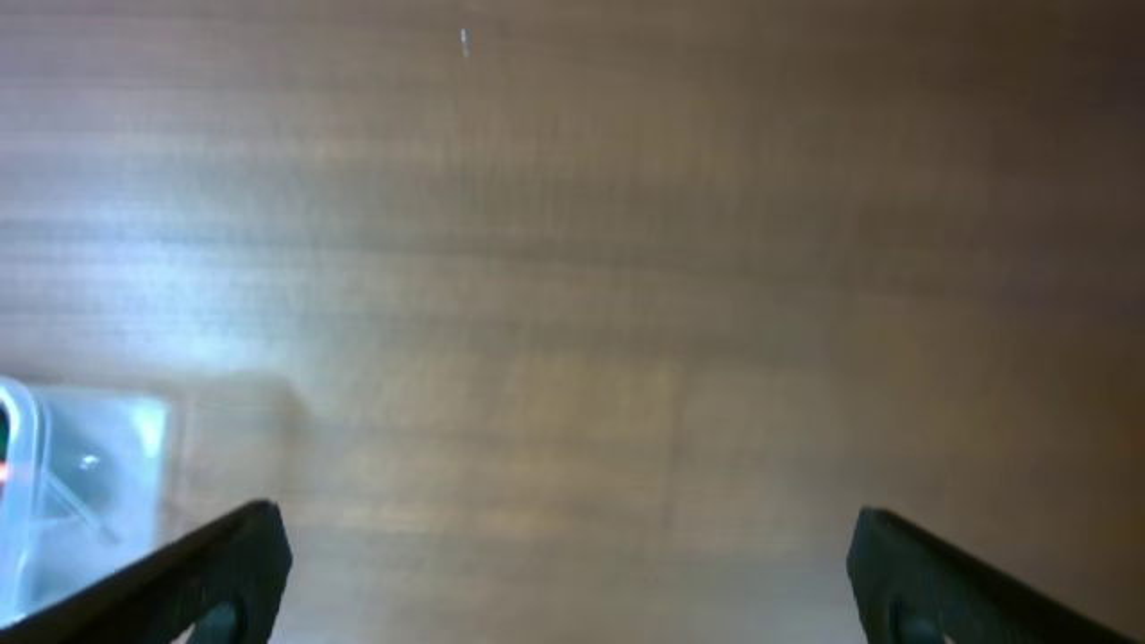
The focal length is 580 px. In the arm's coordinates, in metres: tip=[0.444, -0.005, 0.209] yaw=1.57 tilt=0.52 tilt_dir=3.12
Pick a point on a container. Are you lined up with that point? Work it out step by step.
Container: pixel (81, 435)
Spot straight below the gripper: (564, 420)
Error right in the image ≈ -0.267 m
Error up in the image ≈ -0.010 m
Image right, in the arm's axes = (cos(yaw), sin(yaw)) = (cos(1.57), sin(1.57)) = (0.001, 1.000)
Image up, in the arm's axes = (-sin(yaw), cos(yaw)) = (-1.000, 0.001)
Move = error right · image right + error up · image up = -0.267 · (0.001, 1.000) + (-0.010) · (-1.000, 0.001) = (0.010, -0.267) m
Goal = tip + move = (0.444, -0.005) + (0.010, -0.267) = (0.454, -0.272) m
Length of the move = √(0.010² + (-0.267)²) = 0.267 m
Lined up (within 0.02 m)? 0.267 ≥ 0.02, so no
